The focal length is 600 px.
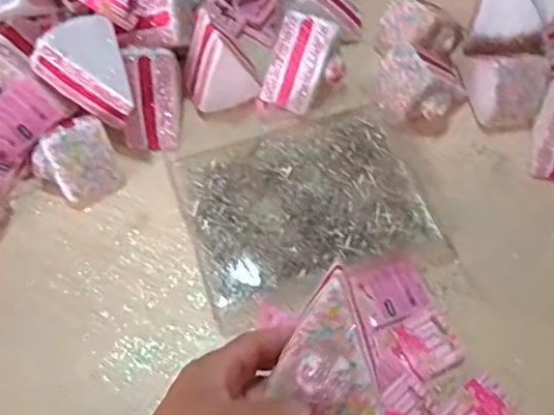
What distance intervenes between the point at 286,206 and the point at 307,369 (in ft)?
0.763

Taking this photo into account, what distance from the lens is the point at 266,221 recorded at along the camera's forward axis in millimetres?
531

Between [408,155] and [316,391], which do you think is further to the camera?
[408,155]

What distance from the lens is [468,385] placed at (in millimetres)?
458

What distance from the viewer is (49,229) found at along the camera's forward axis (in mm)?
534

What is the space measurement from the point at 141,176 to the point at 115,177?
25 millimetres

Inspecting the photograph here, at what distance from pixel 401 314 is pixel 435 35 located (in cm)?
28.0

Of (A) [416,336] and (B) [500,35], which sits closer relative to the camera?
(A) [416,336]

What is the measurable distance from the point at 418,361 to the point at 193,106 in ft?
1.038

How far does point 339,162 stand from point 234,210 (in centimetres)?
10.9

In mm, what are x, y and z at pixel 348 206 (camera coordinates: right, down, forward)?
(64, -1, 538)

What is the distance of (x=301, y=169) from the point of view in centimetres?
55.9

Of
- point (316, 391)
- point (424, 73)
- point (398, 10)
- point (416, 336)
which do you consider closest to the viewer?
point (316, 391)

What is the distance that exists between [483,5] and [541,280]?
10.80 inches

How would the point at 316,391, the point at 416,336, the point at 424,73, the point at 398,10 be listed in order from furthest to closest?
the point at 398,10 → the point at 424,73 → the point at 416,336 → the point at 316,391

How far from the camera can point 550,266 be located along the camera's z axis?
52.3 centimetres

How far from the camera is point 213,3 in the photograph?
24.61 inches

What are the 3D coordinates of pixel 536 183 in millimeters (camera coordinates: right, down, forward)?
(238, -22, 546)

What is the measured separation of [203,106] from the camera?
580mm

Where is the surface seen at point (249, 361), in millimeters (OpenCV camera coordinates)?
(-17, 96, 372)

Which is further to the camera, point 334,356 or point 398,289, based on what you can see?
point 398,289

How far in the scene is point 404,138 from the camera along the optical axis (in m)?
0.581

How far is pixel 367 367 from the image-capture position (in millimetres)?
335
